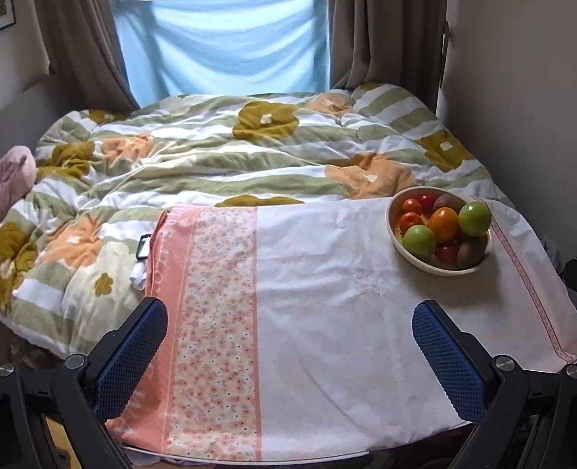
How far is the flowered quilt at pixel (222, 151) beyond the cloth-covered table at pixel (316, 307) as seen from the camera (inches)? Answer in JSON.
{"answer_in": 22.2}
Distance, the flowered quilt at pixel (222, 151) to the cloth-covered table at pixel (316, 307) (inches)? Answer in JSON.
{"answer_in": 28.8}
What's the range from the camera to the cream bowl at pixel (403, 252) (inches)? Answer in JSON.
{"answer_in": 15.8}
